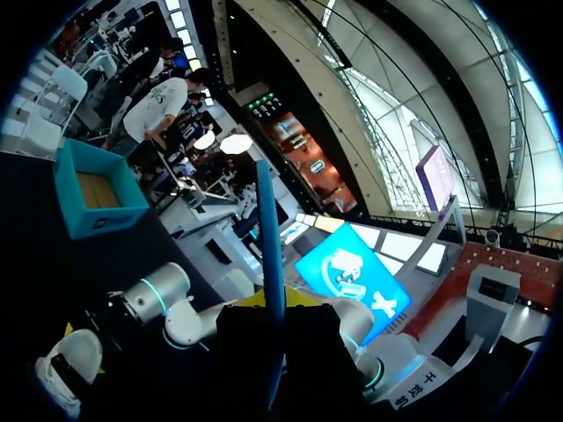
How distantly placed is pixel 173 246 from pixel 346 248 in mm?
1366

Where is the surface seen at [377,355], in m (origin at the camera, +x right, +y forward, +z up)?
(0.309, 0.400, -0.444)

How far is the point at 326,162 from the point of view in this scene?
6.147 m

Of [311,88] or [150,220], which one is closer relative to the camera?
[150,220]

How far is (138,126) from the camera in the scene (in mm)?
1103

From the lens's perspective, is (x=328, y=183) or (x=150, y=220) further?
(x=328, y=183)

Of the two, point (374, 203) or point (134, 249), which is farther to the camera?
point (374, 203)

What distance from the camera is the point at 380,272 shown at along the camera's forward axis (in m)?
1.440

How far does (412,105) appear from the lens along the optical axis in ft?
9.778

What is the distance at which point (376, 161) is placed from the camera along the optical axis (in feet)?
17.187

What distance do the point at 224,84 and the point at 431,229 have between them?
7317mm

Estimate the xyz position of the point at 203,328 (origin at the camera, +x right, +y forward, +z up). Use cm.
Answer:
(-18.8, 36.9, -27.9)

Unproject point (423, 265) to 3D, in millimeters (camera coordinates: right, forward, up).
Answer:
(2185, 2138, -775)

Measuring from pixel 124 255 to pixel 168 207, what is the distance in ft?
6.760

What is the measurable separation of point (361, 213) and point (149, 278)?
665.7 cm

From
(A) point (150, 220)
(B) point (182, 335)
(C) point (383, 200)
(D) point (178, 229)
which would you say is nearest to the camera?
(B) point (182, 335)

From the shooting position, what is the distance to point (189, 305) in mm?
387

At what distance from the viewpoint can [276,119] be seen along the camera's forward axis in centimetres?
586.2

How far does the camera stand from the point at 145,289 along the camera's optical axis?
0.315 m

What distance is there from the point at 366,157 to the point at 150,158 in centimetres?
577.3

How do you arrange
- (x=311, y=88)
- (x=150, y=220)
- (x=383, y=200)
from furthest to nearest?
(x=383, y=200), (x=311, y=88), (x=150, y=220)

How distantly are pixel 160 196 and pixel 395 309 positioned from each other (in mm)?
3084

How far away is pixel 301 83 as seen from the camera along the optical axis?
4.795 m
